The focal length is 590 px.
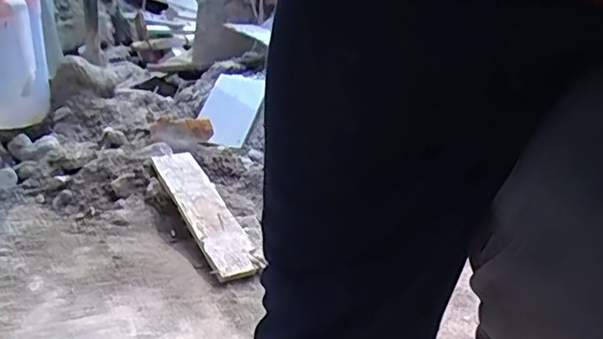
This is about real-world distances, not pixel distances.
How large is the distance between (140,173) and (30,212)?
17.1cm

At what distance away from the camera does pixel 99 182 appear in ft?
3.054

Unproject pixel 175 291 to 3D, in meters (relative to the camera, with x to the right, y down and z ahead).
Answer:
(-0.165, 0.160, 0.767)

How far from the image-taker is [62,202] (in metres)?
0.917

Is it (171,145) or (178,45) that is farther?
(178,45)

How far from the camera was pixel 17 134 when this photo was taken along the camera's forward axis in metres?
1.075

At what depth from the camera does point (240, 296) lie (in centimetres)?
76.6

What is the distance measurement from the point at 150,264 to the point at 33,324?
6.51 inches

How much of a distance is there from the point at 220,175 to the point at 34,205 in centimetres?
29.6

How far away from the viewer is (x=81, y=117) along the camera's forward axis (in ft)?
3.542

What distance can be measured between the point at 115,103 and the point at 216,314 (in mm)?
563

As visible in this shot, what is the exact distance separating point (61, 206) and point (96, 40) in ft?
1.934

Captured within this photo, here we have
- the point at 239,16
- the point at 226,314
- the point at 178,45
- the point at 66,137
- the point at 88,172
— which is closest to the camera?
the point at 226,314

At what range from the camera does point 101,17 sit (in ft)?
4.530

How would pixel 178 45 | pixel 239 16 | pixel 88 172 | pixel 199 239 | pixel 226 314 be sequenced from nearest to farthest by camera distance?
pixel 226 314 < pixel 199 239 < pixel 88 172 < pixel 239 16 < pixel 178 45

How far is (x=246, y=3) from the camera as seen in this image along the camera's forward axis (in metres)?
1.446

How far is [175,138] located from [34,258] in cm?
32.4

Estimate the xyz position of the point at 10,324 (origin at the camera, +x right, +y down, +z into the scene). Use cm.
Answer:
(-34.3, 18.2, 69.4)

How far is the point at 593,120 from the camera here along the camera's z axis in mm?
185

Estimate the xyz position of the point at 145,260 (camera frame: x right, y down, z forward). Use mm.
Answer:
(-217, 126, 818)

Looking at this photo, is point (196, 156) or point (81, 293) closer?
point (81, 293)

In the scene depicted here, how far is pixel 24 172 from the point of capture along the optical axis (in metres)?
0.949

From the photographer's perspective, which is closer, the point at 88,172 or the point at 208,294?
the point at 208,294
